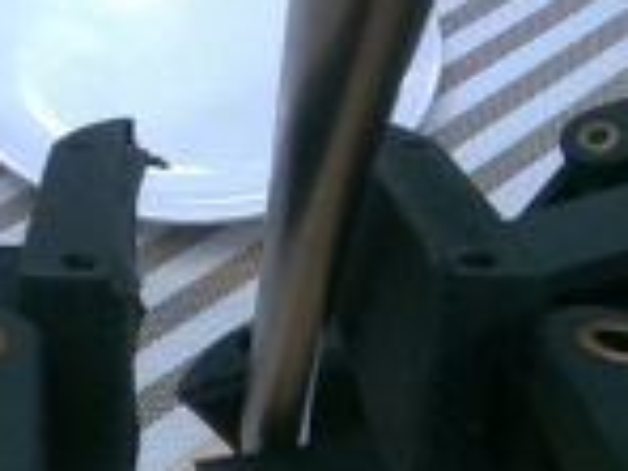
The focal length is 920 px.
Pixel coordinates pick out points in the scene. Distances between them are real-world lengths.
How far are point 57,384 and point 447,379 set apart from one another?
0.033 metres

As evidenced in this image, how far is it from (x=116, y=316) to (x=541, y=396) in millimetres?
34

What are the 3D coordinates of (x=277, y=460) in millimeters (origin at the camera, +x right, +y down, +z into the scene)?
(-5, 28, 121)

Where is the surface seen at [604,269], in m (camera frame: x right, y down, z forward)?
(0.036, 0.004, 0.127)

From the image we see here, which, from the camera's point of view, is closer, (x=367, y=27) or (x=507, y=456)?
(x=367, y=27)

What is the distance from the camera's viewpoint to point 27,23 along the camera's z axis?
36.8cm

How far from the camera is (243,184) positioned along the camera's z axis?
33.3cm

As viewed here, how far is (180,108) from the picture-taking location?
13.98 inches

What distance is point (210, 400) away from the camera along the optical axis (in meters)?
0.135

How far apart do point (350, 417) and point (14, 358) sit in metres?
0.074

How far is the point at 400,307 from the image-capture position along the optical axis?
8.3 centimetres

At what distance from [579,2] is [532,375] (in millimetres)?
382

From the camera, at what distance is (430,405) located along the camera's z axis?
8.0 cm

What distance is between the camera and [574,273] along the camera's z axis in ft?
0.417

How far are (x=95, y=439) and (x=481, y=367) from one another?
0.033 meters

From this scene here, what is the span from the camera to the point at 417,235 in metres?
0.082

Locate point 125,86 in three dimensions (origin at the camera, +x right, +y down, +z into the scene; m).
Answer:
(-0.076, -0.059, 0.359)

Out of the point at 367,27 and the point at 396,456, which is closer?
the point at 367,27

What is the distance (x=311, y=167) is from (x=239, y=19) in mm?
334

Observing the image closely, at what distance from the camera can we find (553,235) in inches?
5.14
